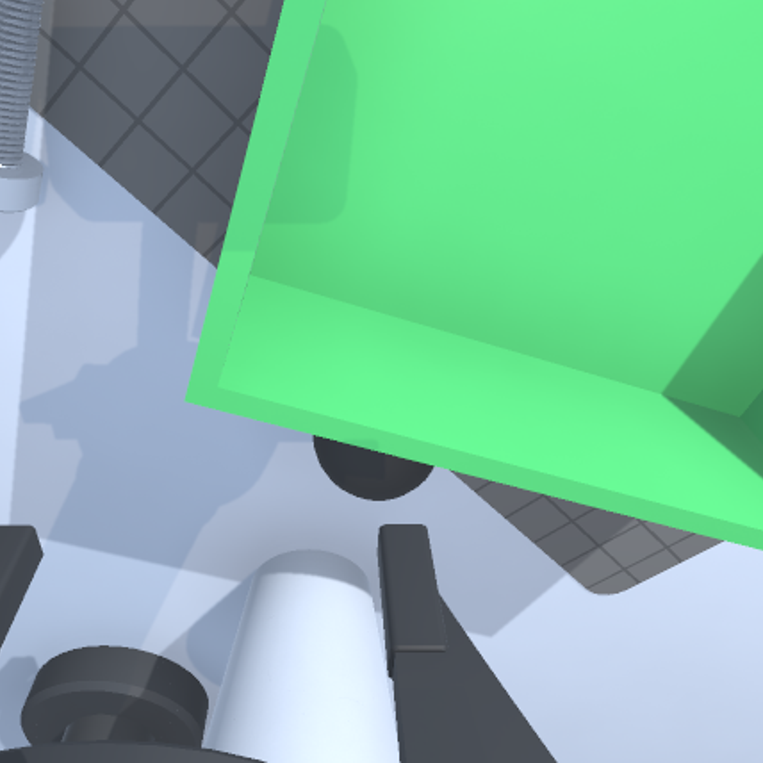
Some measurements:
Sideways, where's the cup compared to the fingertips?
Looks like 1.4 cm to the right.
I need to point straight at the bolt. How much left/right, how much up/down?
Slide 6.0 cm to the left and 6.2 cm up.
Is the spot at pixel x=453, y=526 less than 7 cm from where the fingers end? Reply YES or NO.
NO
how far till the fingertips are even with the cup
Around 4.7 cm forward.
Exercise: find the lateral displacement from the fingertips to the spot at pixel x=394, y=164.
My estimate is 4.2 cm to the right.
